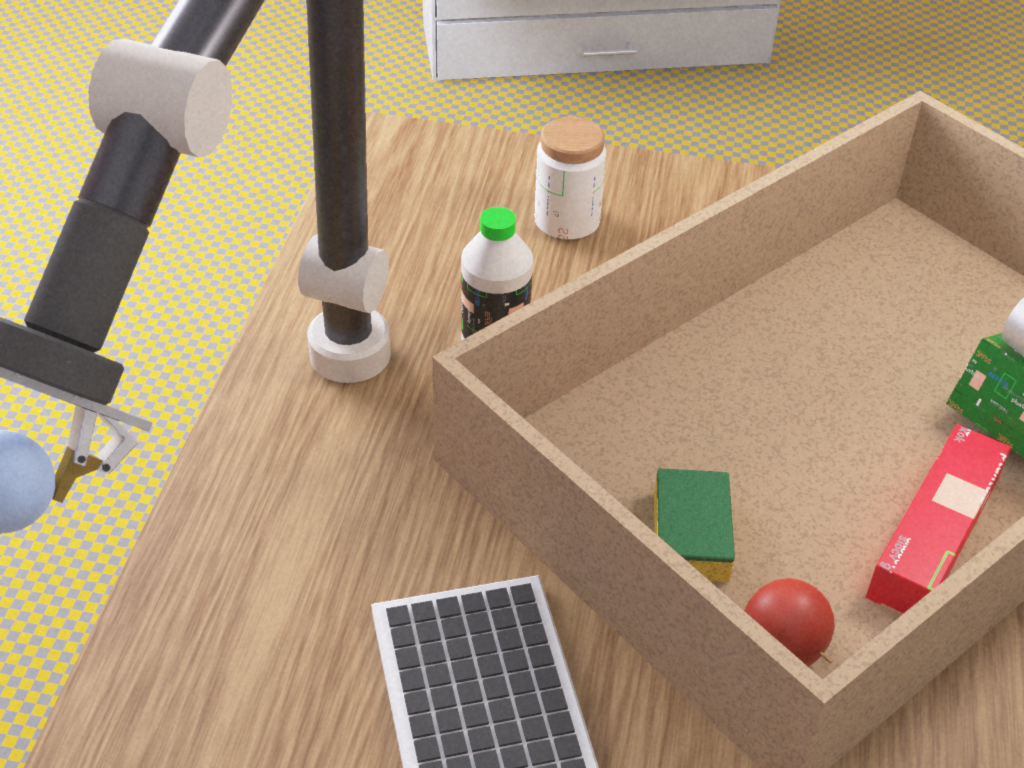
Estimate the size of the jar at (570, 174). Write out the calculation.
Actual size ≈ 11.7 cm
Opposite edges: (567, 239), (573, 117)
Size in the image = sqrt((573 - 567)^2 + (239 - 117)^2) = 122 px
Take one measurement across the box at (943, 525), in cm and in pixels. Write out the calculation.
Actual size ≈ 4.9 cm
Opposite edges: (909, 507), (967, 537)
Size in the image = sqrt((967 - 909)^2 + (537 - 507)^2) = 65 px
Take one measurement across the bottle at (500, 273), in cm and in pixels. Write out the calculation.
Actual size ≈ 6.0 cm
Opposite edges: (461, 273), (531, 273)
Size in the image = 531 - 461 = 70 px
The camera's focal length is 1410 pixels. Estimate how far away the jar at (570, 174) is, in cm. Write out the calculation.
Distance from the camera = focal length * actual size / size in the image = 1410 * 11.7 / 122 = 135.2 cm
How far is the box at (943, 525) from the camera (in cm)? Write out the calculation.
Distance from the camera = focal length * actual size / size in the image = 1410 * 4.9 / 65 = 106.3 cm
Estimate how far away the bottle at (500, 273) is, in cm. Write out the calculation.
Distance from the camera = focal length * actual size / size in the image = 1410 * 6.0 / 70 = 120.9 cm
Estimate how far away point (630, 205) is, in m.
1.431
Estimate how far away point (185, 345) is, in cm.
221.4
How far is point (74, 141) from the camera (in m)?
2.590
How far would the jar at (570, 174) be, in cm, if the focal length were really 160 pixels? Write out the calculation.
Distance from the camera = focal length * actual size / size in the image = 160 * 11.7 / 122 = 15.3 cm
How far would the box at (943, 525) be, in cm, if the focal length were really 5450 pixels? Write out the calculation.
Distance from the camera = focal length * actual size / size in the image = 5450 * 4.9 / 65 = 410.8 cm
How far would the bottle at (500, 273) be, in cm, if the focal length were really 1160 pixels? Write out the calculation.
Distance from the camera = focal length * actual size / size in the image = 1160 * 6.0 / 70 = 99.4 cm
